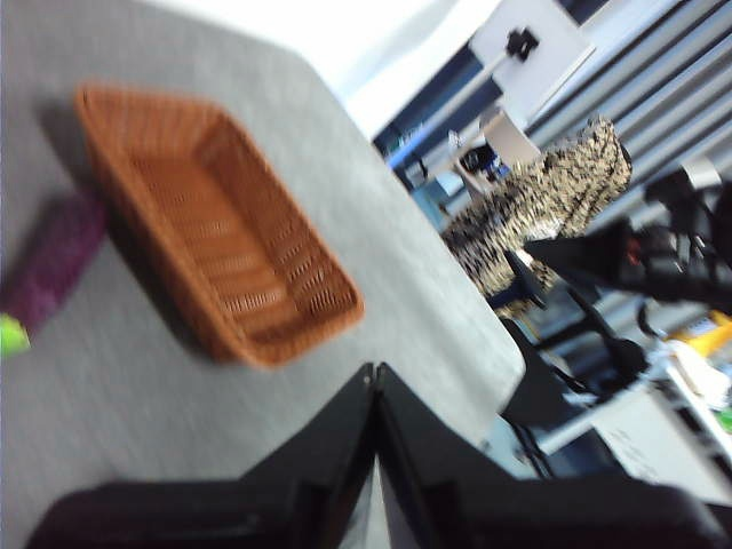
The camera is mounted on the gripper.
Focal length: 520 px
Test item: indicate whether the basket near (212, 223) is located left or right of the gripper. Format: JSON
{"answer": "left"}
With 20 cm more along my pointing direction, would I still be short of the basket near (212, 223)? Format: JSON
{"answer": true}
